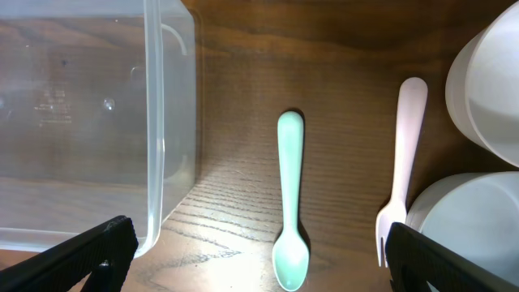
Q1. How far is the container seen at (98,81) from the fingertips, broken down into sideways, up-down and forward-back?
A1. 15.2 cm left / 2.3 cm up / 17.8 cm forward

